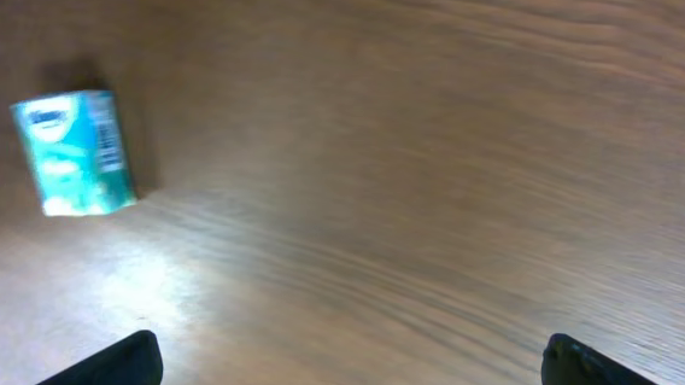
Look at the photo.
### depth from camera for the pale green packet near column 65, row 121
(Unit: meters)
0.233m.

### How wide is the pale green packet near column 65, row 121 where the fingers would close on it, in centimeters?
5.7cm.

